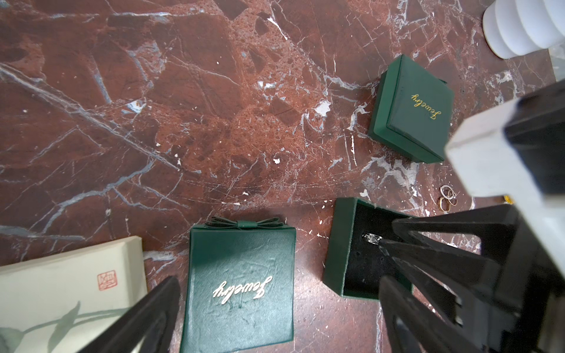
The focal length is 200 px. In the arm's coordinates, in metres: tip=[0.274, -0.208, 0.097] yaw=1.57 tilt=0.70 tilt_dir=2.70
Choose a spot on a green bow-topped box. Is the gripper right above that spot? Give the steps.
Green bow-topped box: pixel (240, 293)
Going straight down, the gripper lands at: (253, 256)
Error right in the picture ≈ -0.009 m
Error up in the picture ≈ -0.025 m
Picture right, in the arm's axes = (cos(yaw), sin(yaw)) = (cos(1.57), sin(1.57)) = (0.001, 1.000)
Picture up, in the arm's axes = (-sin(yaw), cos(yaw)) = (-1.000, 0.001)
Move = error right × picture right + error up × picture up = -0.009 × (0.001, 1.000) + (-0.025) × (-1.000, 0.001) = (0.025, -0.009) m
New position = tip + move = (0.274, -0.208) + (0.025, -0.009) = (0.299, -0.217) m
Length of the move = √(0.025² + (-0.009)²) = 0.027 m
Lined up (within 0.02 m)? 0.027 ≥ 0.02, so no
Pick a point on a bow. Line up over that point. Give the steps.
Bow: pixel (218, 222)
Going straight down, the gripper lands at: (253, 256)
Error right in the picture ≈ -0.027 m
Error up in the picture ≈ 0.025 m
Picture right, in the arm's axes = (cos(yaw), sin(yaw)) = (cos(1.57), sin(1.57)) = (0.001, 1.000)
Picture up, in the arm's axes = (-sin(yaw), cos(yaw)) = (-1.000, 0.001)
Move = error right × picture right + error up × picture up = -0.027 × (0.001, 1.000) + 0.025 × (-1.000, 0.001) = (-0.025, -0.027) m
New position = tip + move = (0.274, -0.208) + (-0.025, -0.027) = (0.249, -0.235) m
Length of the move = √((-0.025)² + (-0.027)²) = 0.037 m
Lined up before the move (within 0.02 m)? 0.037 ≥ 0.02, so no
